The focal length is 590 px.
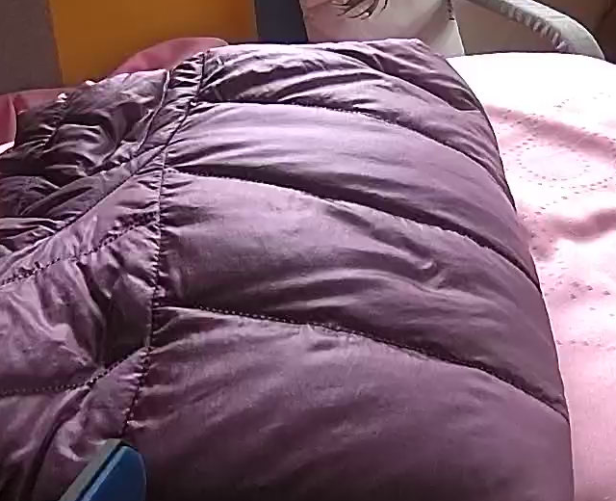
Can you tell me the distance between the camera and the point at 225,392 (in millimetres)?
134

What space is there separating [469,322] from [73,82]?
41.31 inches

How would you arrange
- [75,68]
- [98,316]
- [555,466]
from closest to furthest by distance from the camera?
[555,466], [98,316], [75,68]

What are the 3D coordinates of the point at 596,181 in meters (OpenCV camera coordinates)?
(0.191, -0.048, 0.365)

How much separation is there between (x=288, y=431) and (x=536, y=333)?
0.08m

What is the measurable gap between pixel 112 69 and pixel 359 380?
3.439 ft

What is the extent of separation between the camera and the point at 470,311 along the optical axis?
156 mm

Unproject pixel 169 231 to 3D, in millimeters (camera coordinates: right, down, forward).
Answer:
(-41, -6, 175)

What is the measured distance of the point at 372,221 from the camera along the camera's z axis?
0.593 ft

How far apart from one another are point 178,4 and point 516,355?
1.05 m

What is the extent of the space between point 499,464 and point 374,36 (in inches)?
39.76

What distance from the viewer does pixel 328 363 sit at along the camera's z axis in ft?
0.45

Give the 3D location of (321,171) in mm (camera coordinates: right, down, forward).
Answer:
(4, -27, 199)

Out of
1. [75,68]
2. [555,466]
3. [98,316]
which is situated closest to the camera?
[555,466]

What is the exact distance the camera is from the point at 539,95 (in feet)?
1.59

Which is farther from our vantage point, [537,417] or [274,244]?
[274,244]

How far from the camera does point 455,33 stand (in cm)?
110.7

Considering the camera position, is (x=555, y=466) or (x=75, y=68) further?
(x=75, y=68)

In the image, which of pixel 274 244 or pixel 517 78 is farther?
pixel 517 78

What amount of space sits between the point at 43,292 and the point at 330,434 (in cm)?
9.1

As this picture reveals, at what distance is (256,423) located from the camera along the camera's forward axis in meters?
0.13

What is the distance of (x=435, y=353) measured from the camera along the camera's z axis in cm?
14.5

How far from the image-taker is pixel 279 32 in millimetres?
1089
